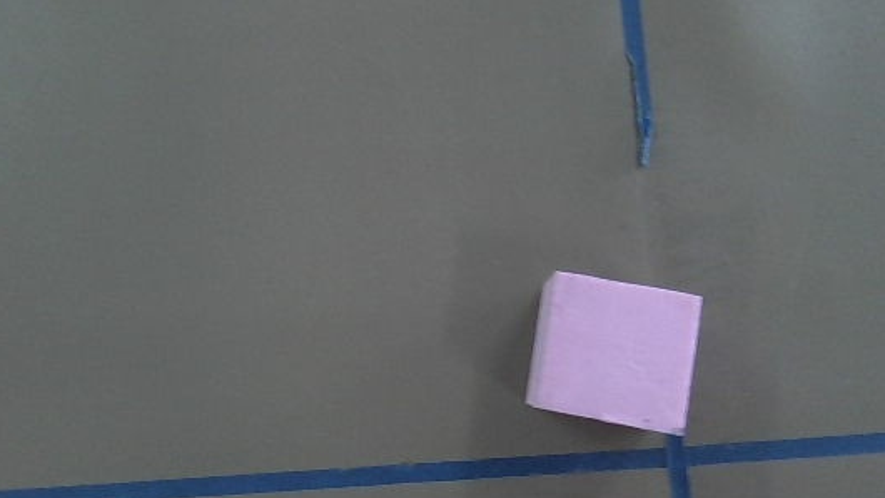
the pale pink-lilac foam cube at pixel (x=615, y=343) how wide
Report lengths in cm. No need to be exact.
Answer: ~7 centimeters.
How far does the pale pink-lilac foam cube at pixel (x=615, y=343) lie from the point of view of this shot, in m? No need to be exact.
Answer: ~0.33 meters.
